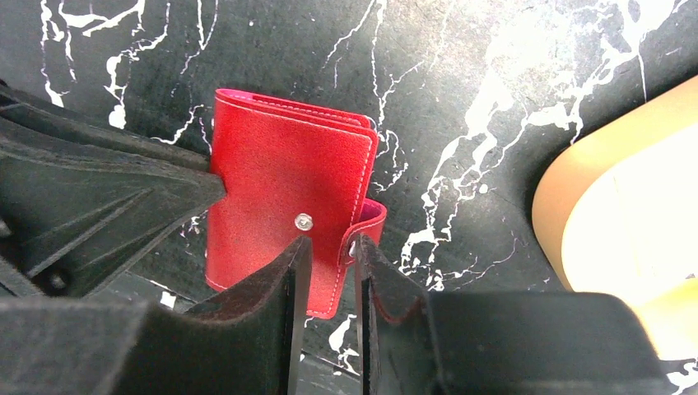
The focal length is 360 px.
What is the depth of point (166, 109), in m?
0.178
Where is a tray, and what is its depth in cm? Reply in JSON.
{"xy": [576, 197], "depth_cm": 13.5}
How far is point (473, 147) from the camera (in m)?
0.173
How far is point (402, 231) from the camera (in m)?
0.192
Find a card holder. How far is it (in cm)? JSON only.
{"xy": [284, 197], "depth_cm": 17.1}
